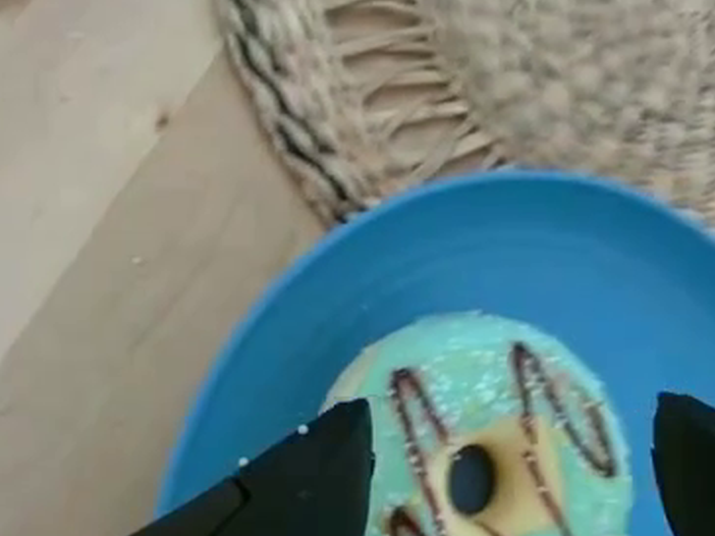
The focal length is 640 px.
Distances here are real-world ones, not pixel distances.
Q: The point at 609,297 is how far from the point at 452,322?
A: 6.5 centimetres.
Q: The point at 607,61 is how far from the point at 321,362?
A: 16.8 centimetres.
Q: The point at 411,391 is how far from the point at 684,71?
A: 19.4 centimetres.
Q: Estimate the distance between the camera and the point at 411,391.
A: 14.7 centimetres.
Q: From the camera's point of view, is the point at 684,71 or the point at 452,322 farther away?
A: The point at 684,71.
